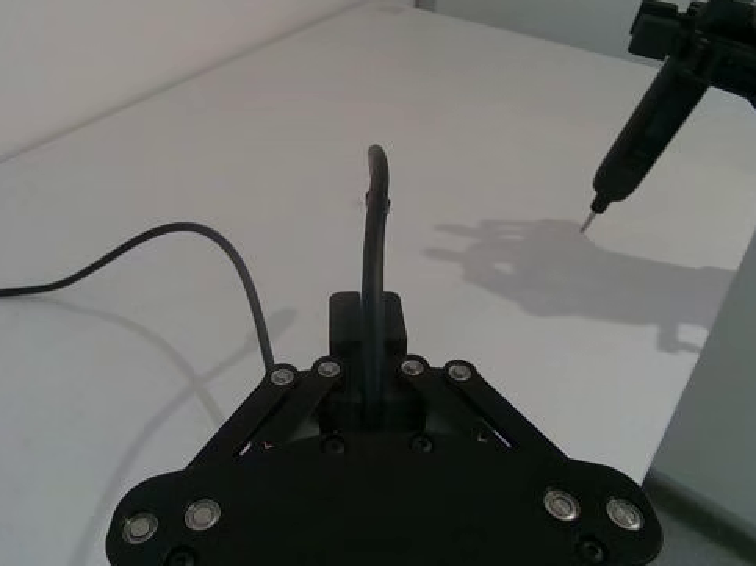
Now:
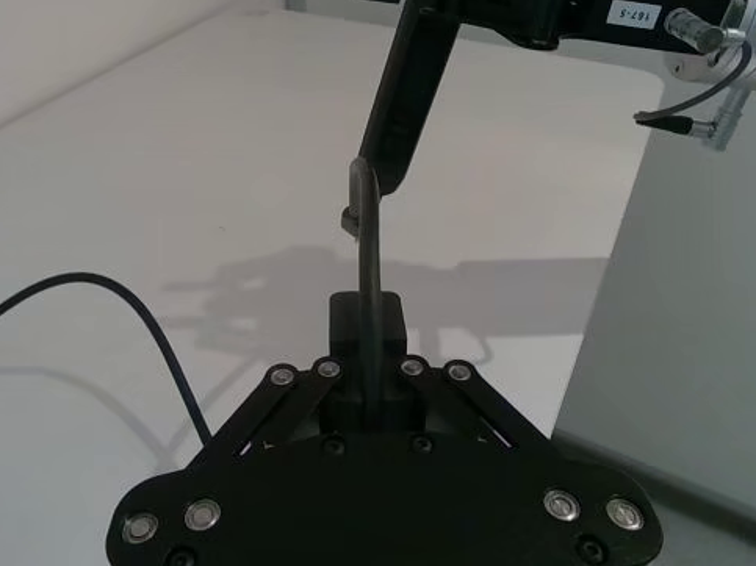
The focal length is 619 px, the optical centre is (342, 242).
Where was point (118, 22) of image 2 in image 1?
[268, 8]
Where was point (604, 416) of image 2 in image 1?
[693, 448]
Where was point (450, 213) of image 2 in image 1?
[575, 212]
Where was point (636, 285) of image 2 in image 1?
[745, 316]
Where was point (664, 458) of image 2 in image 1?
[754, 501]
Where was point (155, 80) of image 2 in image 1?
[297, 64]
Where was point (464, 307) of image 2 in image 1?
[586, 298]
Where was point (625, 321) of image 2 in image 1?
[728, 352]
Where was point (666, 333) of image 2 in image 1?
out of view
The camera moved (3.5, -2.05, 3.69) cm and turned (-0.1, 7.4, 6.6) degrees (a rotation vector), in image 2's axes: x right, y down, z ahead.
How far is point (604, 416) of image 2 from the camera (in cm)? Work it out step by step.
In image 1: (693, 448)
Lens distortion: small
Corrected for the turn = (693, 448) rotated by (0.1, -7.4, -6.6) degrees = (613, 399)
Disparity in y = 399 - 416 = -17 px
Pixels from centre = 399 - 242 = 157 px
Depth = (focal length · move down - pixels from centre · move ahead) / disparity = (619 · (-2.05) - 157 · 3.69) / (-17) = (-1268.95 - 579.33) / (-17) = -1848.28 / (-17) = 108.7 cm
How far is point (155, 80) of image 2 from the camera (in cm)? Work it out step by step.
In image 1: (297, 64)
Lens distortion: small
Corrected for the turn = (297, 64) rotated by (0.1, -7.4, -6.6) degrees = (195, 70)
Disparity in x = 195 - 155 = 40 px
Pixels from centre = 195 - 342 = -147 px
Depth = (focal length · move right - pixels from centre · move ahead) / disparity = (619 · 3.5 - (-147) · 3.69) / 40 = (2166.5 - (-542.43)) / 40 = 2708.93 / 40 = 67.7 cm
